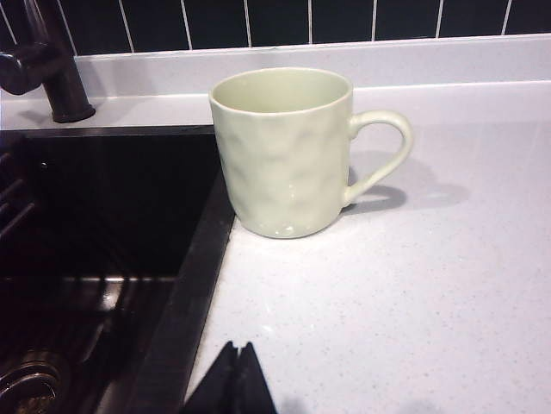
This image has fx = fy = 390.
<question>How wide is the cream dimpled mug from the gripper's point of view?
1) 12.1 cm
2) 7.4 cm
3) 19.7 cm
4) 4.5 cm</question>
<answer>1</answer>
